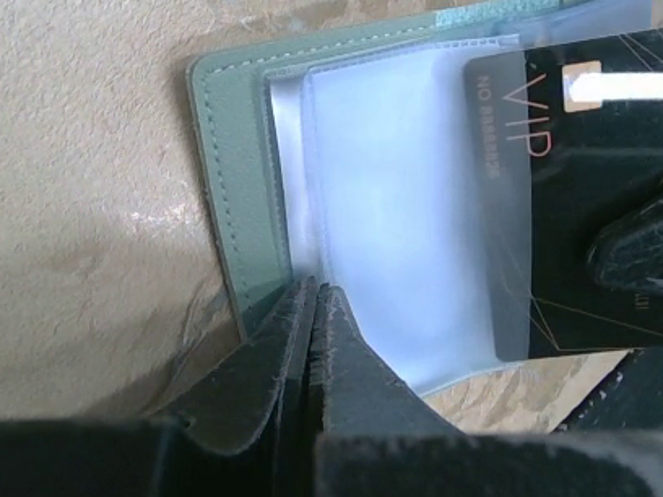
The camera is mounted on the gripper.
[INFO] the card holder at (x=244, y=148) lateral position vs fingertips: 14mm to the left
